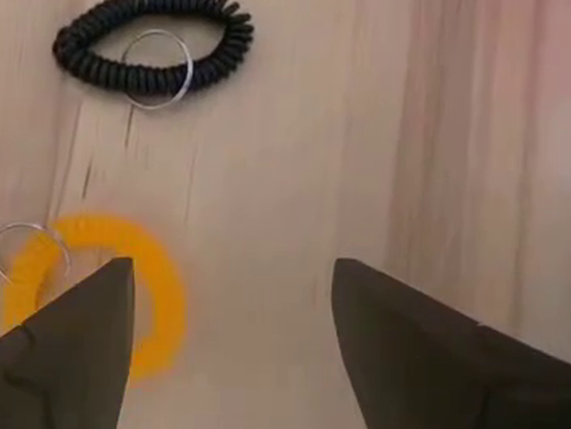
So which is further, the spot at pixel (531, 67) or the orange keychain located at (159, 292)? spot at pixel (531, 67)
